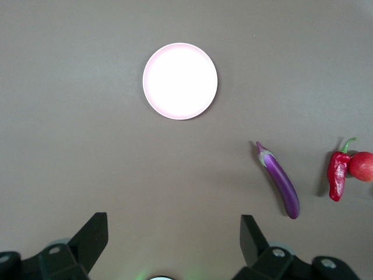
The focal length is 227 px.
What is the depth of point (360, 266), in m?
0.682
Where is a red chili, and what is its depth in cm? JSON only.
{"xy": [338, 175], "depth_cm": 60.8}
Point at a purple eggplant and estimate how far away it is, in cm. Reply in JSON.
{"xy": [281, 184], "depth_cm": 62.2}
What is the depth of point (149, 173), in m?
0.666
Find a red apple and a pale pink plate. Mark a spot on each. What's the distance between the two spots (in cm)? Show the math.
Red apple: pixel (362, 166), depth ≈ 58.0 cm
Pale pink plate: pixel (180, 81), depth ≈ 61.4 cm
Offset in the image plane ≈ 52.6 cm
Depth offset = 61.4 − 58.0 = 3.4 cm
Total distance = √(offset in the image plane² + depth offset²) = √(52.6² + 3.4²) = 52.7 cm
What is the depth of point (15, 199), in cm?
69.6
